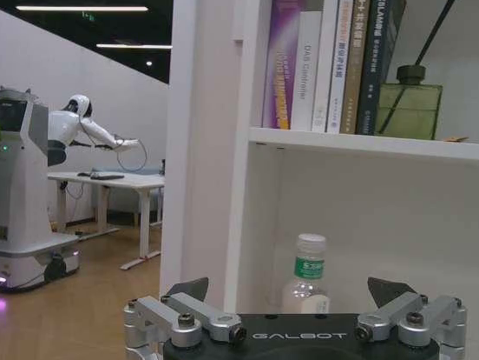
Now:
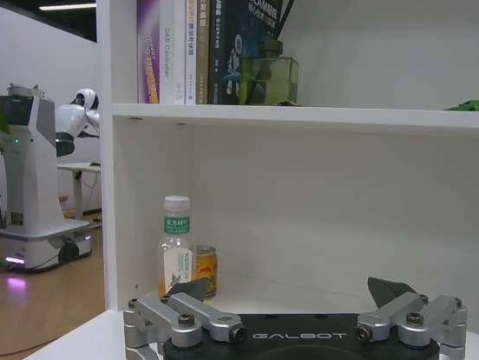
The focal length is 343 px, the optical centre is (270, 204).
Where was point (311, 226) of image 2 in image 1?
[415, 263]
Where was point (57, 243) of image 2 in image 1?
[44, 260]
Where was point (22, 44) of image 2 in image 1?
[6, 44]
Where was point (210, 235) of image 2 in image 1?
hidden
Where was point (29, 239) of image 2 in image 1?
[14, 255]
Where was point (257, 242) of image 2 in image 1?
[351, 278]
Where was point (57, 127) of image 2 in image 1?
[49, 134]
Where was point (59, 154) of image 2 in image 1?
[50, 163]
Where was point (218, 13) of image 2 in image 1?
[377, 34]
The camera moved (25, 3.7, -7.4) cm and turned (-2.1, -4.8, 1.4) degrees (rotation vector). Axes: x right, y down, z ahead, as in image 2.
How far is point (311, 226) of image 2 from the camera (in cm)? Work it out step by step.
Match in image 1: (415, 263)
Lens distortion: small
With the camera's turn undone = (415, 263) rotated by (2.1, 4.8, -1.4) degrees = (451, 248)
Shift in x = 451 - 311 = 140 px
Pixels from centre = 451 - 270 = 181 px
Depth = (focal length * move right - pixels from centre * move ahead) / shift = (343 * 25 - 181 * (-7.4)) / 140 = (8575 - (-1339.4)) / 140 = 9914.4 / 140 = 70.8 cm
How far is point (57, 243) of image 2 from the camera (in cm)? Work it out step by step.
Match in image 1: (44, 260)
Lens distortion: small
With the camera's turn undone = (44, 260) rotated by (2.1, 4.8, -1.4) degrees = (85, 250)
Shift in x = 85 - 57 = 28 px
Pixels from centre = 85 - 270 = -185 px
Depth = (focal length * move right - pixels from centre * move ahead) / shift = (343 * 25 - (-185) * (-7.4)) / 28 = (8575 - 1369) / 28 = 7206 / 28 = 257.4 cm
